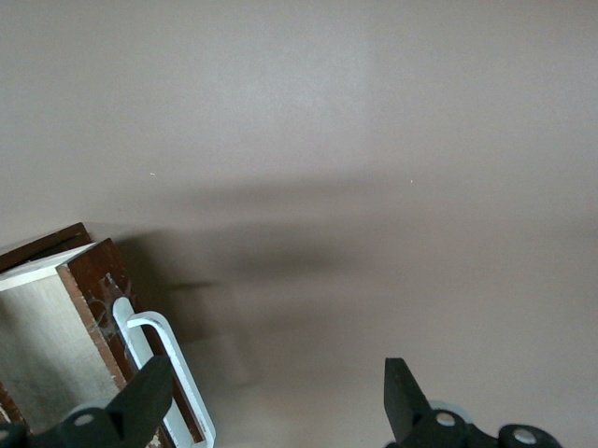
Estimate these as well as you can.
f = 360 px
Operator: Looking at the image, is the white handle situated on the gripper's left or right?
Robot: Left
